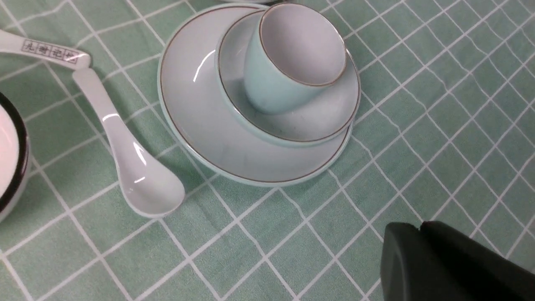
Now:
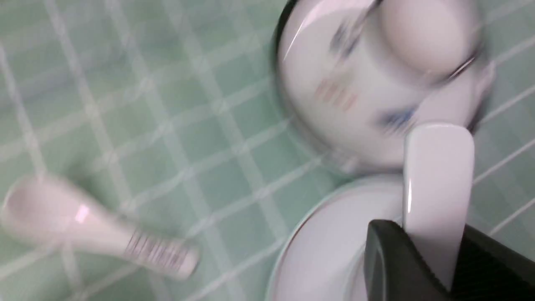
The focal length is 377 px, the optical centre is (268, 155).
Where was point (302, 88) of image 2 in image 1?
out of view
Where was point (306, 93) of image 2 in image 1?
out of view
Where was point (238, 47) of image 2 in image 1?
out of view
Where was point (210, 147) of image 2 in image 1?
out of view
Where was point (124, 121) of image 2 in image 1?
out of view
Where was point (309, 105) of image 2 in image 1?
out of view
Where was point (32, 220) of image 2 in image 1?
out of view
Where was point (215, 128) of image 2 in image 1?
out of view
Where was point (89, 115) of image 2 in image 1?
out of view
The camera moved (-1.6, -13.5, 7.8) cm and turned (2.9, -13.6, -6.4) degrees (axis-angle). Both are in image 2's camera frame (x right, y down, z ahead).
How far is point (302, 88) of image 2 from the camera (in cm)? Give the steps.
Match in image 1: out of view, so can't triangulate
Estimated depth ~ 30.9 cm
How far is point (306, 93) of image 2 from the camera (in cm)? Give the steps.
Match in image 1: out of view, so can't triangulate
Estimated depth ~ 31.0 cm
